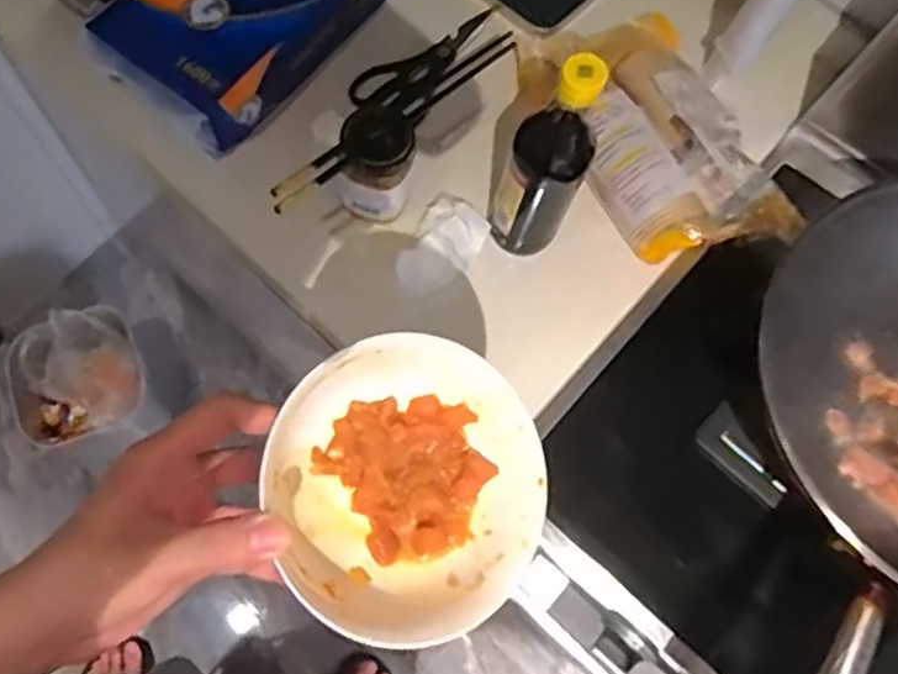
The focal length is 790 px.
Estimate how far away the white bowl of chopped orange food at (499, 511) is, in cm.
39.0
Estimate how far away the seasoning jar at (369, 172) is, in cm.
73.6
